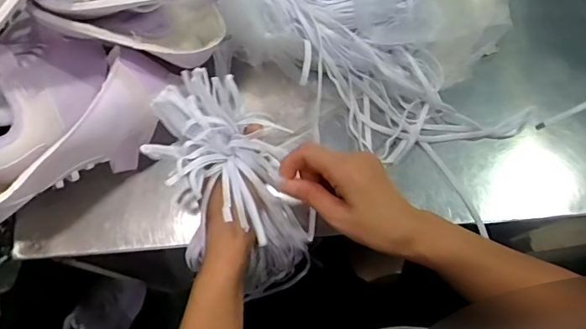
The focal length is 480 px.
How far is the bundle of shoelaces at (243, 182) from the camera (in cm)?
44.6
